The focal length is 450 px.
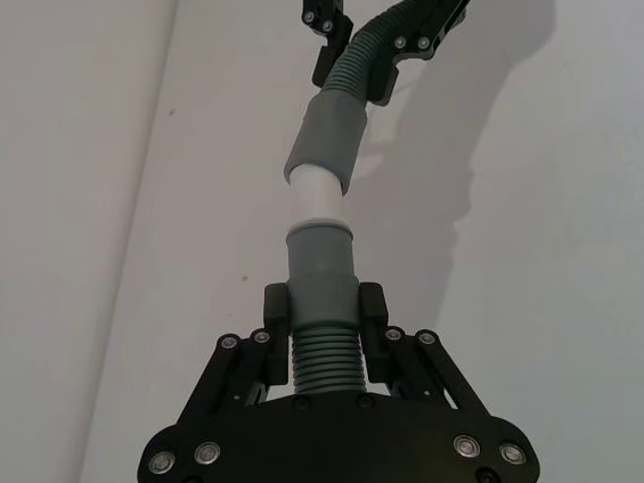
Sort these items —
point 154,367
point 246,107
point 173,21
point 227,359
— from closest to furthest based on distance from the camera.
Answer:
point 227,359, point 154,367, point 246,107, point 173,21

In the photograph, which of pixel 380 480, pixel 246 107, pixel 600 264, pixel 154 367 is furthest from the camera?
pixel 246 107

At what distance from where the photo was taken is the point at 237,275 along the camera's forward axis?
36.3 cm

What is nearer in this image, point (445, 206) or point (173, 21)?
point (445, 206)

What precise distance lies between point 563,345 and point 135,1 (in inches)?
26.56

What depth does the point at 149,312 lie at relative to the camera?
15.19 inches

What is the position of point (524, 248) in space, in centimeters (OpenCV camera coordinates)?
(12.3, 0.5, 27.4)

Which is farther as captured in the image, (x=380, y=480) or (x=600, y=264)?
(x=600, y=264)

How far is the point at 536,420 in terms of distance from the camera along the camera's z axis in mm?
224

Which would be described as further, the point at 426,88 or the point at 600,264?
the point at 426,88

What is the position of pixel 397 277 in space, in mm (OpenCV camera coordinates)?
(50, 24, 298)

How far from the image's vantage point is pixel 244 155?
44.4 centimetres

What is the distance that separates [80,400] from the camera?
0.418 metres

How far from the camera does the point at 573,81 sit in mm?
322

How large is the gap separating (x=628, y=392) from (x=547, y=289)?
0.063 meters

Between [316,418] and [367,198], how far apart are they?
0.834 feet

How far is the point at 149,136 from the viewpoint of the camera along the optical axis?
57.8 cm

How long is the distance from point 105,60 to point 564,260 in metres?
0.587

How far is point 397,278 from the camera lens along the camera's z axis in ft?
0.977

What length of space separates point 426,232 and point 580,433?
0.144 metres

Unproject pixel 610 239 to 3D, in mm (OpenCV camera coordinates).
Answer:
(164, -1, 258)

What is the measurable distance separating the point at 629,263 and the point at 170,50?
24.92 inches

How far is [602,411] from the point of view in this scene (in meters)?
0.216
